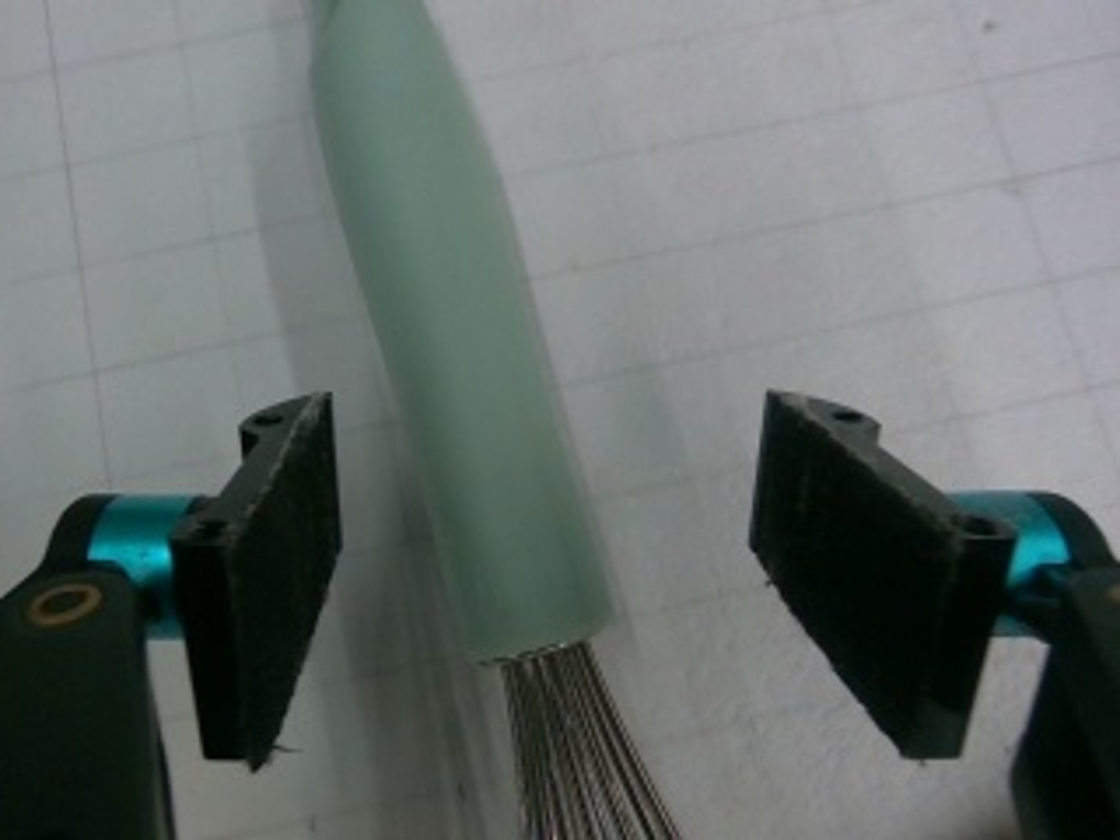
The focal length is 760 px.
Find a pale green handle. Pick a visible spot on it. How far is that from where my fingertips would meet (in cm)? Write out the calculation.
Where the fingertips would meet: pixel (529, 462), depth ≈ 11.2 cm
Pale green handle: pixel (425, 215), depth ≈ 12.3 cm
Forward = object depth − fingertip depth = 12.3 − 11.2 = 1.1 cm
Right of the fingertips ≈ -1.6 cm
Down from the fingertips ≈ -3.9 cm
Total distance = √(forward² + right² + down²) = √(1.1² + (-1.6)² + (-3.9)²) = 4.4 cm
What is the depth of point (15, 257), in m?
0.135
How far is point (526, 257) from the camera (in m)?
0.134
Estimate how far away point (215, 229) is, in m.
0.135
